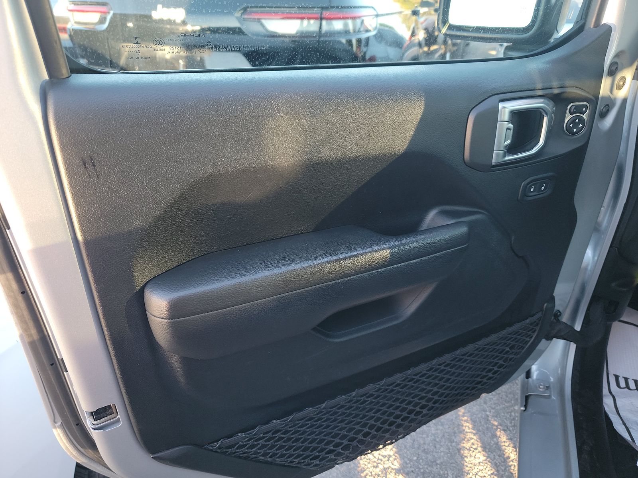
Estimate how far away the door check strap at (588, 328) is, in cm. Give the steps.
Edges: (545, 337), (606, 320)
Actual span ≈ 14.6 cm
Span in the image = sqrt((606 - 545)^2 + (337 - 320)^2) = 63 px
Focal length ≈ 440 px
Depth = focal length * actual span / span in the image = 440 * 14.6 / 63 = 102.0 cm
